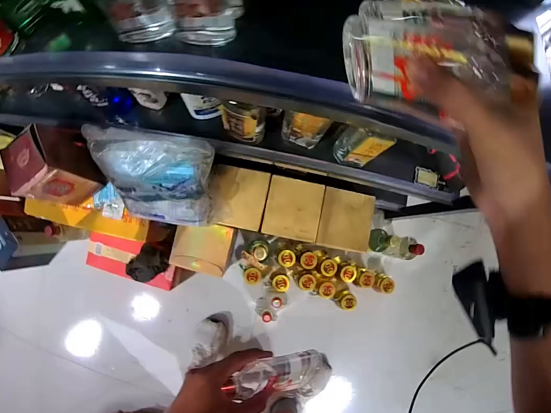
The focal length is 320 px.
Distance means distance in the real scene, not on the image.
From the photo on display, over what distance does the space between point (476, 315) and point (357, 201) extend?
0.548 metres

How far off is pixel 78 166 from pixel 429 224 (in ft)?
3.680

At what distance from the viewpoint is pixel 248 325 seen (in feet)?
3.296

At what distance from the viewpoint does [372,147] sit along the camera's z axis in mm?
492

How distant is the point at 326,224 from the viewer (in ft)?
2.449

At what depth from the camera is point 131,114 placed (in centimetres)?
61.0

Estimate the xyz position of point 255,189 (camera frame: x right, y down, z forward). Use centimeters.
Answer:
(-4.7, -4.0, 75.0)

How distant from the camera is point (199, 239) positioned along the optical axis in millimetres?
722

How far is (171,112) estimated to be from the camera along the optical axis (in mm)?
613

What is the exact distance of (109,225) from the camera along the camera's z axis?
742 mm

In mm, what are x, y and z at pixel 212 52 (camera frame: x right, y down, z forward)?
(-69, -179, 337)

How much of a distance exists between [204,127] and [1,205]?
762mm

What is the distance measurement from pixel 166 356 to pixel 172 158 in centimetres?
75.9

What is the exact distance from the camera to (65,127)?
0.594 m

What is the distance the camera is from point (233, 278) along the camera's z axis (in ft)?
3.249

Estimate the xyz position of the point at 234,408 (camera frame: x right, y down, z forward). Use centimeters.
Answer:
(-3.9, 21.9, 29.8)

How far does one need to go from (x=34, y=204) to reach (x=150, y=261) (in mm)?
388
